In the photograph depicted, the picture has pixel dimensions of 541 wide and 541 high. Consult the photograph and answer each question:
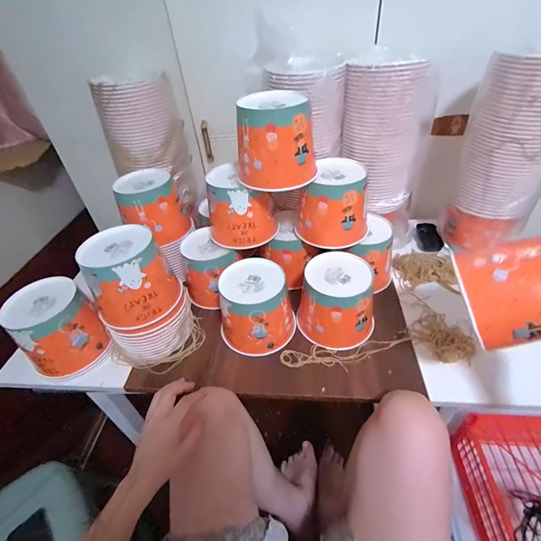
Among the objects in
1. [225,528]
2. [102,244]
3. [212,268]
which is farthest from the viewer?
[212,268]

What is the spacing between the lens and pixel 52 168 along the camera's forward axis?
1.012m

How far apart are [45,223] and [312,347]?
102.2cm

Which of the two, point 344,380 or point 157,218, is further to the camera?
point 157,218

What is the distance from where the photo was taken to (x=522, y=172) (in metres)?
0.624

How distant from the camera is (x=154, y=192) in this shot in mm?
663

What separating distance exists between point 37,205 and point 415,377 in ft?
3.894

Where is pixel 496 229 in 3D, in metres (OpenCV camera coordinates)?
(0.530, -0.095, 0.727)

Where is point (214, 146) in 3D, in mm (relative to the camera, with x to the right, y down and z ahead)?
(-159, -351, 878)

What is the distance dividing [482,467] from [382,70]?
0.897 metres

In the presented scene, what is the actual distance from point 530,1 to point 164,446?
3.744 ft

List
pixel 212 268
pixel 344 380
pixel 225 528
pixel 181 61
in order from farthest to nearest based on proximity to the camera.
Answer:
pixel 181 61, pixel 212 268, pixel 344 380, pixel 225 528

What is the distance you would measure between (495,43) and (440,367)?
79.9cm

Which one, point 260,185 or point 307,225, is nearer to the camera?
point 260,185

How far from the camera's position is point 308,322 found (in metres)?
0.618

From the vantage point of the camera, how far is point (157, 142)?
2.432ft

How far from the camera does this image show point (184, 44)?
2.492 feet

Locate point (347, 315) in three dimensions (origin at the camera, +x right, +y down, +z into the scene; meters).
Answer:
(0.142, 0.083, 0.570)

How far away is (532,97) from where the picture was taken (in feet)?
1.780

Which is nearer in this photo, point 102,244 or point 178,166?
point 102,244

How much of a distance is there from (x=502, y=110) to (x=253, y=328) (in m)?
0.619

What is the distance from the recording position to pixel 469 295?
411mm

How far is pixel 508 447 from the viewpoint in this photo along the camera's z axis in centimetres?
73.1
